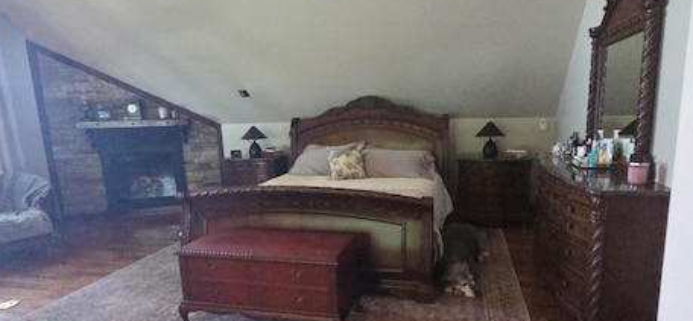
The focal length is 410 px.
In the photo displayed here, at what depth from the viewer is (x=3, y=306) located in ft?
9.94

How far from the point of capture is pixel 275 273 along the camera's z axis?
231 cm

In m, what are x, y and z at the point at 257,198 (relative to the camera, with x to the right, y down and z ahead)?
(-0.61, 0.27, 2.94)

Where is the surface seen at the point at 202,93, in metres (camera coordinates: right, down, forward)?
(-1.63, -0.76, 4.94)

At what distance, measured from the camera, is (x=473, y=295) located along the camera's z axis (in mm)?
2760

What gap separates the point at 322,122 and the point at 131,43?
2.08 m

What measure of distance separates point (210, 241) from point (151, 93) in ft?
11.3

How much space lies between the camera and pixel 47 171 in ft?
17.7

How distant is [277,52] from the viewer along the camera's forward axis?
403cm

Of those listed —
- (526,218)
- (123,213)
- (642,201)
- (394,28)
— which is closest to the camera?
(642,201)

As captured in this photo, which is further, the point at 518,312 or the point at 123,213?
the point at 123,213

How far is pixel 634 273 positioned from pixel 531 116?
273cm

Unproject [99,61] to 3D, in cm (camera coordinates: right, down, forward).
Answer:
(-279, -111, 500)

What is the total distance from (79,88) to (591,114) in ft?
18.7

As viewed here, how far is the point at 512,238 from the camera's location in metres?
3.93

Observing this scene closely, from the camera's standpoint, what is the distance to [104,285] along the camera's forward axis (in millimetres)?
3320

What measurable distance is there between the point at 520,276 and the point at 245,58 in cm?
317

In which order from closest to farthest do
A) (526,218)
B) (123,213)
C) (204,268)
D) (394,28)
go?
(204,268), (394,28), (526,218), (123,213)

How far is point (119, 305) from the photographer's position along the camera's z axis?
2955 millimetres

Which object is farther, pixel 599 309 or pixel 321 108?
pixel 321 108

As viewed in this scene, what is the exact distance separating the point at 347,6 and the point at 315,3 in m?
0.26

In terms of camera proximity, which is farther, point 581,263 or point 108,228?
point 108,228

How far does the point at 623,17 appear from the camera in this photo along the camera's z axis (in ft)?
8.26
